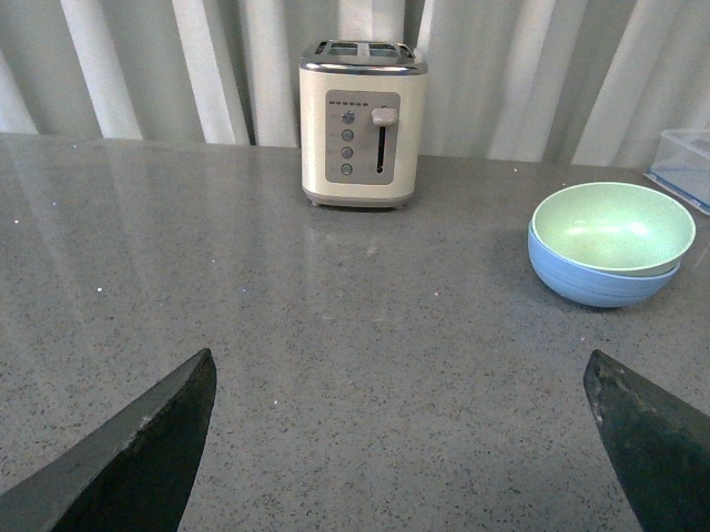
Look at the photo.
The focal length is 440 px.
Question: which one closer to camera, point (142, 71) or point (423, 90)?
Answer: point (423, 90)

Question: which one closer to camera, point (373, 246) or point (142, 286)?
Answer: point (142, 286)

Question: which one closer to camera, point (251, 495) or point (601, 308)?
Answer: point (251, 495)

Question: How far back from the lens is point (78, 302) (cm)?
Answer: about 39.9 centimetres

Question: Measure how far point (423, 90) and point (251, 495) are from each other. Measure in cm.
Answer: about 44.0 centimetres

